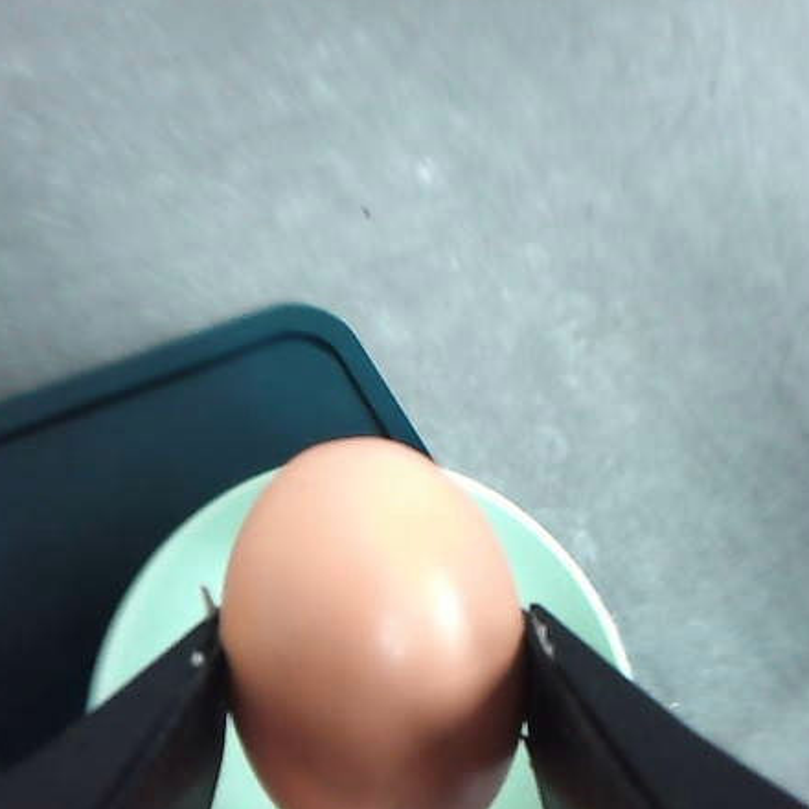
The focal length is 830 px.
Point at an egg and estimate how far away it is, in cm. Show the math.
Position in the image: (374, 618)
Opposite edges: (225, 649), (523, 649)
Apparent size = 523 - 225 = 298 px
Physical size ≈ 3.9 cm
Depth = focal length × physical size / apparent size = 830 × 3.9 / 298 = 10.9 cm
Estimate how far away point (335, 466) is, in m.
0.11
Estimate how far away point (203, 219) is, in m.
0.34
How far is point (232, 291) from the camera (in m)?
0.33
